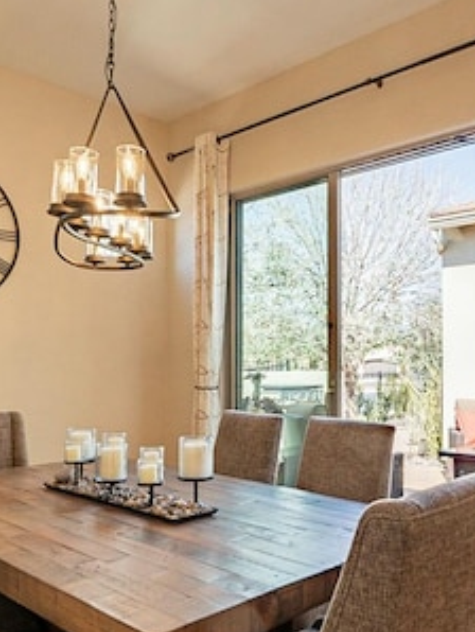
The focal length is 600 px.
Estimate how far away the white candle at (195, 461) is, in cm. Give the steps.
Edge pixels: (195, 436), (195, 481)
Real size ≈ 15.2 cm
Size in the image = 481 − 436 = 45 px
Depth = focal length × real size ÷ size in the image = 600 × 15.2 ÷ 45 = 202.7 cm
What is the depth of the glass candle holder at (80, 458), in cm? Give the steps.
Edge pixels: (77, 428), (77, 483)
Real size ≈ 21.1 cm
Size in the image = 483 − 428 = 55 px
Depth = focal length × real size ÷ size in the image = 600 × 21.1 ÷ 55 = 230.2 cm
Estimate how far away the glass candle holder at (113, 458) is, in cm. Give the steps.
Edge pixels: (111, 433), (111, 483)
Real size ≈ 17.9 cm
Size in the image = 483 − 433 = 50 px
Depth = focal length × real size ÷ size in the image = 600 × 17.9 ÷ 50 = 214.8 cm
